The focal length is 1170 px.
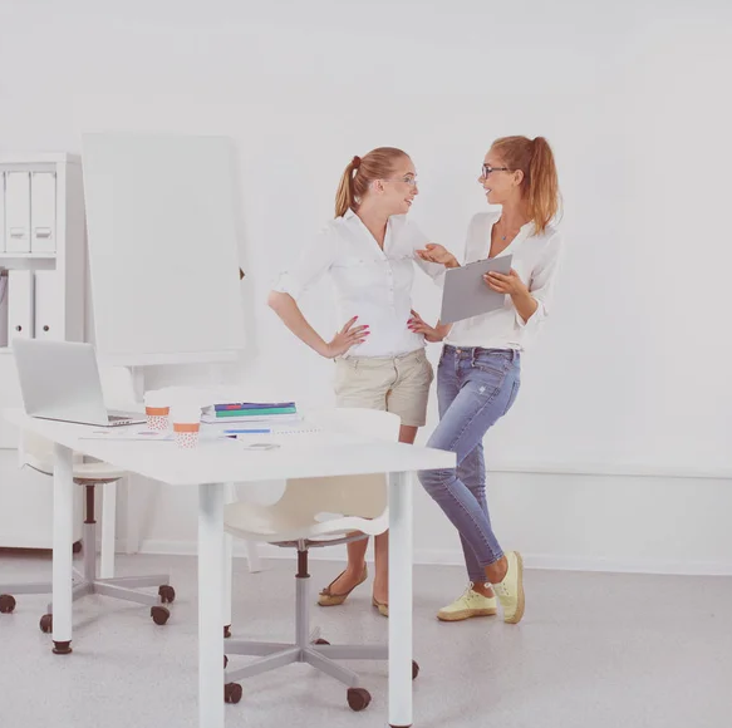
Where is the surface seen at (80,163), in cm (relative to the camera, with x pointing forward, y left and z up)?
(487, 119, 83)

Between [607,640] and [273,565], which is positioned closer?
[607,640]

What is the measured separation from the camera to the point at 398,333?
12.7 ft

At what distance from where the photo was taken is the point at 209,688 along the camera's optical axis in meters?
2.53

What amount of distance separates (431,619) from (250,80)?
2380 millimetres

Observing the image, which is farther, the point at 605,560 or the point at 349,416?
the point at 605,560

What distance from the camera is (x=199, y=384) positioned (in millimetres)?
4959

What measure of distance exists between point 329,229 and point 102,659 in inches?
60.5

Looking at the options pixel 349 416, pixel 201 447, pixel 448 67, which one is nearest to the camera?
pixel 201 447

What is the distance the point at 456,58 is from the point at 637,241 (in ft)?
3.47

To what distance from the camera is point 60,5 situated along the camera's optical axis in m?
4.97

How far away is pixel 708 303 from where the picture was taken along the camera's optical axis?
474 centimetres

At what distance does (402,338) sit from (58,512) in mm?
1236

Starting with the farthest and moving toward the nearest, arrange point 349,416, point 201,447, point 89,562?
1. point 89,562
2. point 349,416
3. point 201,447

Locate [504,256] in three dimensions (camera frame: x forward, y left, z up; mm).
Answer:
(3559, -421, 327)

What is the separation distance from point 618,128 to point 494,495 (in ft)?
5.21

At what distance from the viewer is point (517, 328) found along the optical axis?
147 inches

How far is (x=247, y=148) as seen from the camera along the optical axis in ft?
16.1

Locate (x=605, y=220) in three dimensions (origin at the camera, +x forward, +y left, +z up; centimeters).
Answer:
(476, -98, 59)

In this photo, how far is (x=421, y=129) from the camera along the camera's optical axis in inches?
190

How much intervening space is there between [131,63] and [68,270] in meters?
0.94

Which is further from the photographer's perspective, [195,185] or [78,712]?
[195,185]

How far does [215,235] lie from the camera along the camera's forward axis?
4777 mm
